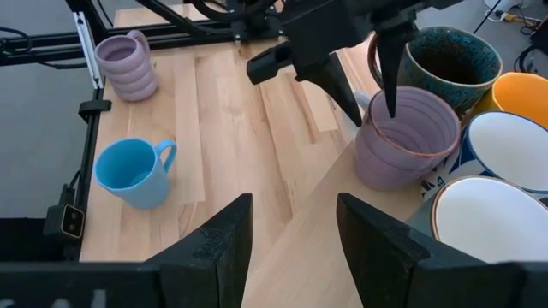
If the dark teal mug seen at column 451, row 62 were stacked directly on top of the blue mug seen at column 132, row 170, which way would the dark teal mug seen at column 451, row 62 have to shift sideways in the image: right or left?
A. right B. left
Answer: B
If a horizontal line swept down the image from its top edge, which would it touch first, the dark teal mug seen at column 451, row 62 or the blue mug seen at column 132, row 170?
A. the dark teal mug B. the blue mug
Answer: A
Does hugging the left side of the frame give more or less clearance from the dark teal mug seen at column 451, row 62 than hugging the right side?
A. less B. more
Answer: B
